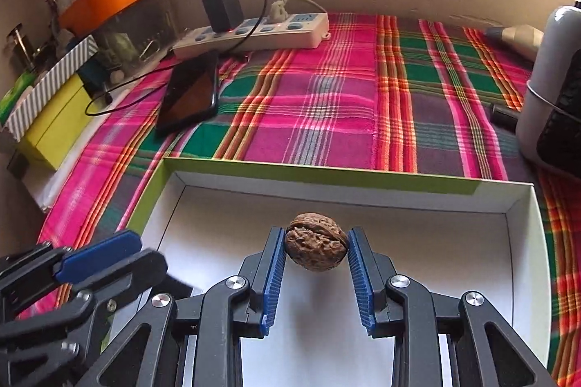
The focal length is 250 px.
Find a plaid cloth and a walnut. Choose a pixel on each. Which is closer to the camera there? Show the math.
Plaid cloth: at (398, 95), depth ≈ 21.6 cm
Walnut: at (317, 244), depth ≈ 10.8 cm
Comparison: 10.8 < 21.6
Closer to the camera: walnut
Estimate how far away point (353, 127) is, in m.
0.196
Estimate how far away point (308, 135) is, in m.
0.197
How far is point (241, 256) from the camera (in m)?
0.144
